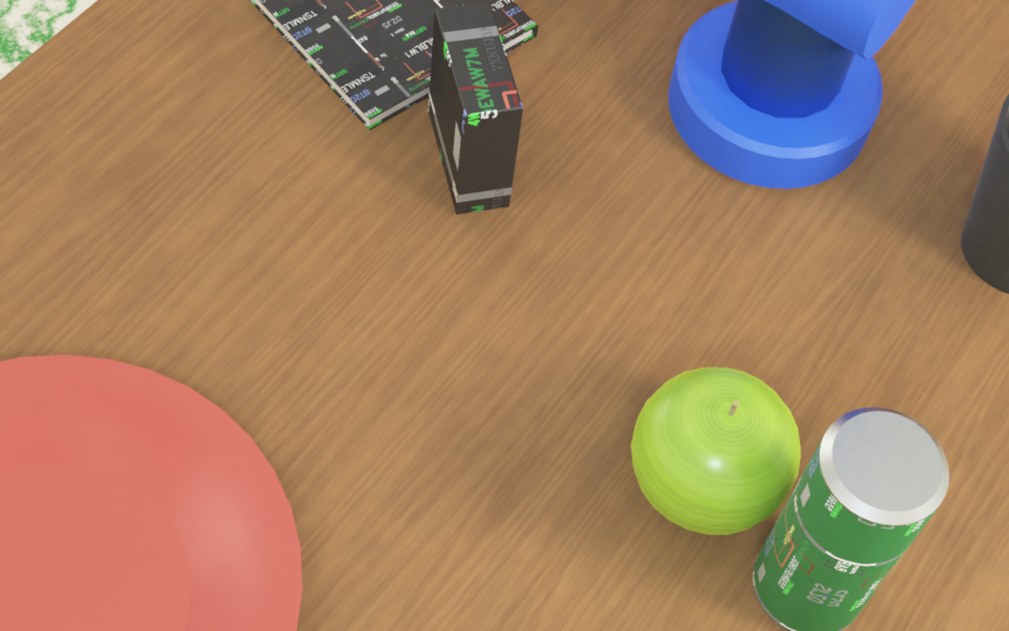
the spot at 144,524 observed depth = 72.8 cm
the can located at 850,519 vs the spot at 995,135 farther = the spot at 995,135
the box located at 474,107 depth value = 77.2 cm
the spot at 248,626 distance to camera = 69.7 cm
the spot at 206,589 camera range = 71.2 cm
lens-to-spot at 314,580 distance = 72.5 cm
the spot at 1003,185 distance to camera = 78.2 cm
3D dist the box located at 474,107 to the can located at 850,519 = 28.0 cm
